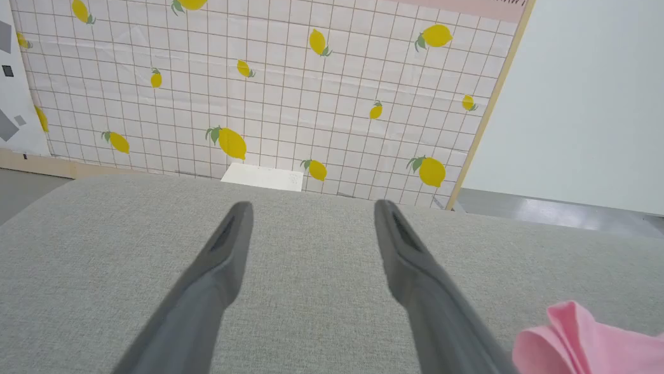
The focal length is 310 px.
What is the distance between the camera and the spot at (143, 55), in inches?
29.3 inches

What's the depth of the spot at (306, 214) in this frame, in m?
0.358 metres

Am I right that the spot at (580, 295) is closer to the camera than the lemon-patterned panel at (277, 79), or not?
Yes

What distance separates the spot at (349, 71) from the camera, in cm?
79.2 centimetres

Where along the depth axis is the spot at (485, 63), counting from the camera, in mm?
800 millimetres

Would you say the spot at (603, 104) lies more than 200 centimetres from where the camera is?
No

